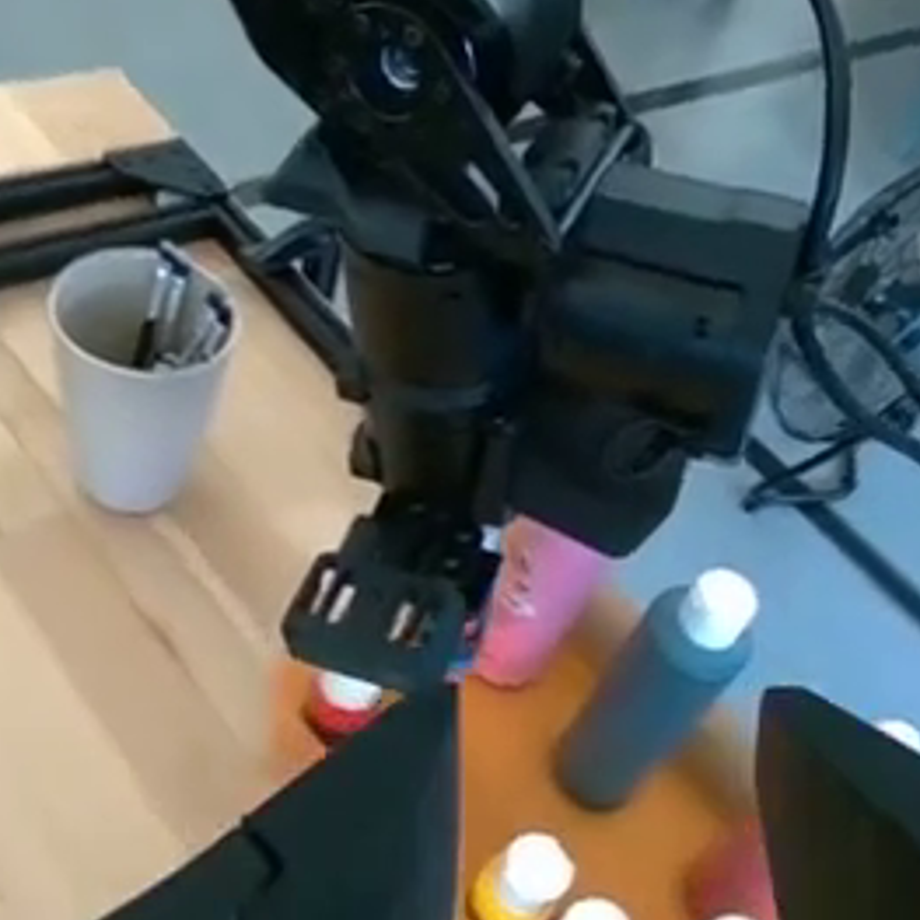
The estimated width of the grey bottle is 4.8 cm.
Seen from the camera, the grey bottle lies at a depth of 48.9 cm.
